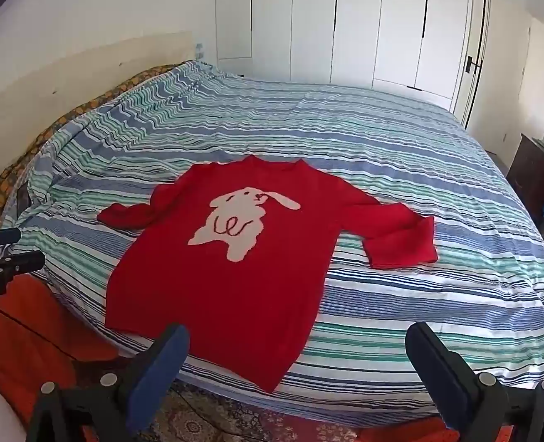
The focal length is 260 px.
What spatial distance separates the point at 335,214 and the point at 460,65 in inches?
96.33

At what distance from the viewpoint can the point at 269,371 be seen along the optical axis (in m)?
0.261

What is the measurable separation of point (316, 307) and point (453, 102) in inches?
102.07

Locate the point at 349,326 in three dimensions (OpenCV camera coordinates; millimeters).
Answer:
(100, 135, 301)

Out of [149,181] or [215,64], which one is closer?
[149,181]

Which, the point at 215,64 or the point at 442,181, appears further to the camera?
the point at 215,64

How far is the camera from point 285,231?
44.8cm

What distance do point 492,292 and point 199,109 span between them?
127.7 centimetres

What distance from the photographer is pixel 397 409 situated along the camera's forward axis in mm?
222

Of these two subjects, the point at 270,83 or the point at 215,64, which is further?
the point at 215,64

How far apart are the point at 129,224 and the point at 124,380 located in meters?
0.487

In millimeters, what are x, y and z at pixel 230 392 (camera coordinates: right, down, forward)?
(-61, 222, 279)

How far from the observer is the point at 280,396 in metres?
0.256

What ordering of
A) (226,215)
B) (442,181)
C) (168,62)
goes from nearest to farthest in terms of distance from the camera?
(226,215), (442,181), (168,62)

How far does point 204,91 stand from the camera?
1.311 m

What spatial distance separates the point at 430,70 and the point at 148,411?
8.809ft

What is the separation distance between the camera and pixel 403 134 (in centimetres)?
84.8

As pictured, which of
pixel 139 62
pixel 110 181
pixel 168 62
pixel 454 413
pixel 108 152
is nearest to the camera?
pixel 454 413

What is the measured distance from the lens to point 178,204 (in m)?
0.530

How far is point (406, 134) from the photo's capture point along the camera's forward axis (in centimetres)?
85.4

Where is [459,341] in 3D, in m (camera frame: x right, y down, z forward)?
(0.254, 0.159, 0.251)

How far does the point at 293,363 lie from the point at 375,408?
0.404 ft

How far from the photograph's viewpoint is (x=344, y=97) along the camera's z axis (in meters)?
1.253
